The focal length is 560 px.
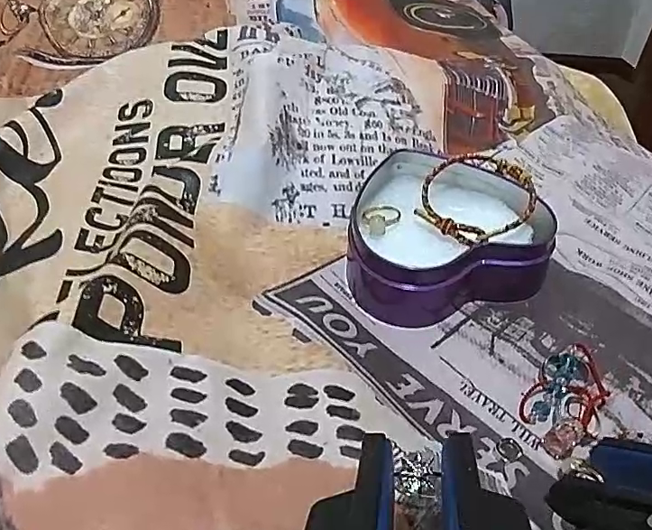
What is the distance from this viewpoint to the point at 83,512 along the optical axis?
131 millimetres

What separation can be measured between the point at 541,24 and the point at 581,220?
1.80 m

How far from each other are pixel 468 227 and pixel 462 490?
17.6 cm

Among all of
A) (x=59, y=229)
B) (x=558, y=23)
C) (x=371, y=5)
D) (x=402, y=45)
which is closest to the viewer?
(x=59, y=229)

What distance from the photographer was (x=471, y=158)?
29.3cm

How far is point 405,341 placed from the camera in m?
0.24

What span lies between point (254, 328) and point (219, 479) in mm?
83

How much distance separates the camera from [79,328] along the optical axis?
0.576ft

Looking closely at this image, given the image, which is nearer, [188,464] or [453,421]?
[188,464]

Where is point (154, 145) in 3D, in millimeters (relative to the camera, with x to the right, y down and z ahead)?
(-104, -71, 316)

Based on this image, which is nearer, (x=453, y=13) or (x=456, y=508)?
(x=456, y=508)

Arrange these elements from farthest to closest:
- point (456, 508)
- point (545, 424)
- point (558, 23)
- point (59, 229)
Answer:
1. point (558, 23)
2. point (59, 229)
3. point (545, 424)
4. point (456, 508)

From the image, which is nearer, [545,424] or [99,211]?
[545,424]

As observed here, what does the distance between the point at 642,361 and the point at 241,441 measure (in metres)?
0.18

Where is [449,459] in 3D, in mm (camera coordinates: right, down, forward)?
(24, 39, 105)

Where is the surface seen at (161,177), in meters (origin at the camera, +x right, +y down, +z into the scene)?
(-0.084, -0.044, 0.270)

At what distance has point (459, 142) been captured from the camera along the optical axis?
1.203 feet

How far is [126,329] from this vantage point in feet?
0.61

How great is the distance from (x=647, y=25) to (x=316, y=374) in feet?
7.54

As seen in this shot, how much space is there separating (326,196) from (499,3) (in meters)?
1.33

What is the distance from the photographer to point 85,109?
0.32m

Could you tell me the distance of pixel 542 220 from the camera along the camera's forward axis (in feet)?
0.84

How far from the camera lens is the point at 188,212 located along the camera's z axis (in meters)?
0.27
